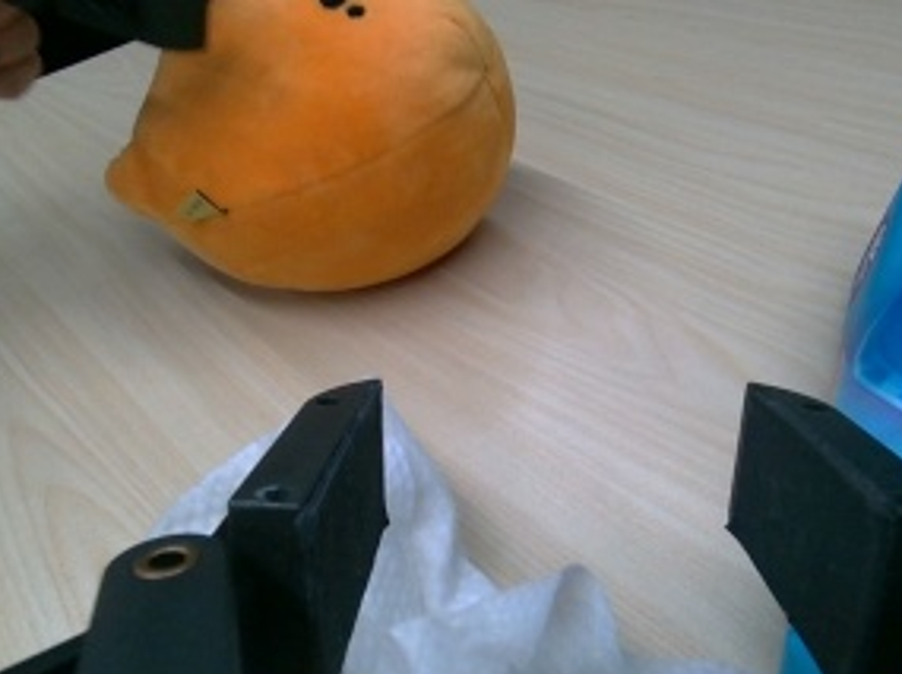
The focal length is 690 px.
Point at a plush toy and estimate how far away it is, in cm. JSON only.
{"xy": [314, 159], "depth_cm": 22.2}
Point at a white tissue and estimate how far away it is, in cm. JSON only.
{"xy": [492, 672], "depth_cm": 14.6}
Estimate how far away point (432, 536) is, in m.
0.170
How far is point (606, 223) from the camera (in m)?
0.292
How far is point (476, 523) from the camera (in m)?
0.199
